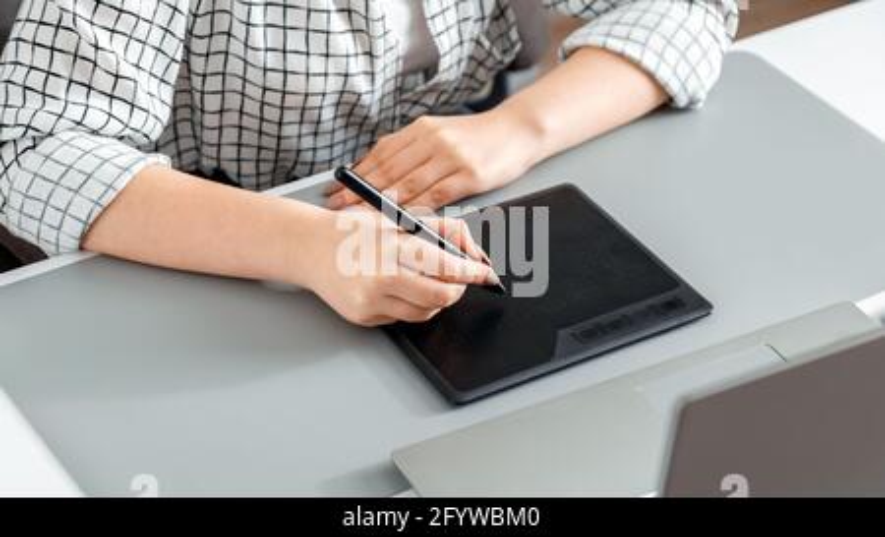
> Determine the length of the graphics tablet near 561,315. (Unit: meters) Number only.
0.19
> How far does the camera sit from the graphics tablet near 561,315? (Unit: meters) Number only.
1.69
